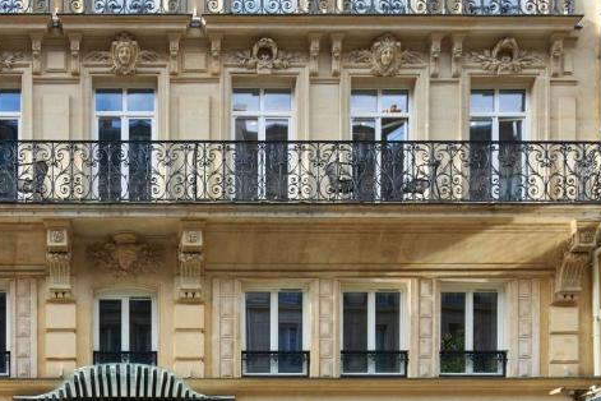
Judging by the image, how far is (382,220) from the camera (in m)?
16.7

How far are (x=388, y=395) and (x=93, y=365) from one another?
164 inches

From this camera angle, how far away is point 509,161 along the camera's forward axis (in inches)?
685

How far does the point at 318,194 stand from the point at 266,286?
158 cm

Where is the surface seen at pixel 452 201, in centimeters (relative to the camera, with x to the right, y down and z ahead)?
(208, 1, 1687)

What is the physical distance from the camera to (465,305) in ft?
58.6

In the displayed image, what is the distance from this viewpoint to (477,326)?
17.9 metres

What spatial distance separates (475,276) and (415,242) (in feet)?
3.74

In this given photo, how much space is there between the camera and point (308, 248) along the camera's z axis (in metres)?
17.2

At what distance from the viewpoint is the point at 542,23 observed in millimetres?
17585

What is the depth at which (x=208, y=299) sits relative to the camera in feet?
56.5

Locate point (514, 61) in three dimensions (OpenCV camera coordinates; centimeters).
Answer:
(309, -200, 1788)

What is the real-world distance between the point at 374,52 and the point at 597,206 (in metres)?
3.76

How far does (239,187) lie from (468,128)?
3524 mm

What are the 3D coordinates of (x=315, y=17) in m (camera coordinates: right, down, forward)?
(0.21, -2.58, 17.15)

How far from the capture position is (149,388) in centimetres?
1602

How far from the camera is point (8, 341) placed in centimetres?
1704

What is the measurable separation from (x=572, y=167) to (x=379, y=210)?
9.61 feet
